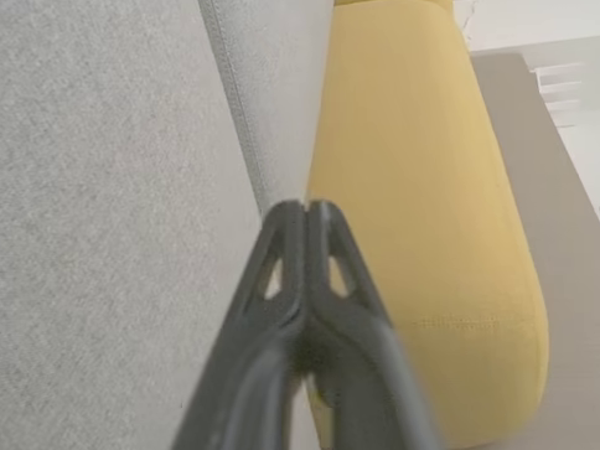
**Guess how far the surface at (360, 181) is from the lens. Use centimetres. Just the number.**
99.7

**Tell me the distance between the camera and the surface at (77, 123). Use centimetres. Just the number.**
22.8

**camera to the surface at (184, 321) distance pls
Use centimetres. Just the number.**
31.1

**Check: the surface at (565, 334) nearer than 40 cm to camera? Write 1 for yes and 0 for no.**
0

**Give me the range from the camera to the surface at (440, 222). Use centimetres. Just the number.**
89.6

**Which is further into the scene, the surface at (98, 393) or the surface at (577, 120)?**
surface at (577, 120)

